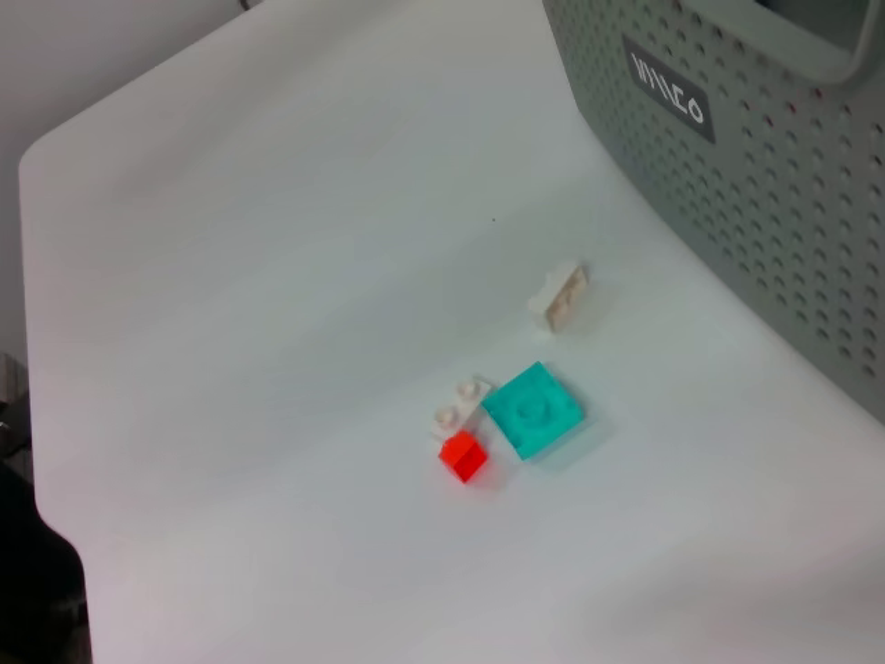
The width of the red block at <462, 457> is seventeen millimetres.
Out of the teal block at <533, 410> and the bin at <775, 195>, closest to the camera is the bin.
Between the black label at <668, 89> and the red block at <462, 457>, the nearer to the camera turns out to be the black label.
